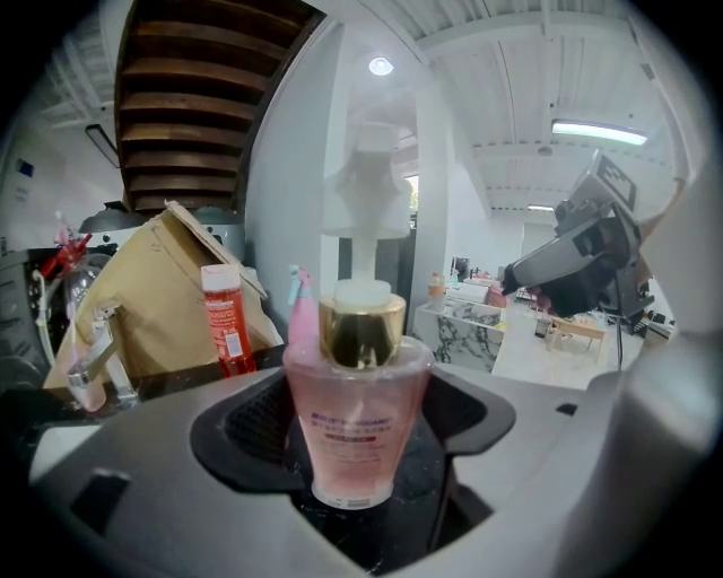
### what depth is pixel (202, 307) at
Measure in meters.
Roughly 0.251 m.

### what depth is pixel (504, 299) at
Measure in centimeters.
Roughly 258.7 cm.

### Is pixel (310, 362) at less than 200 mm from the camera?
Yes.

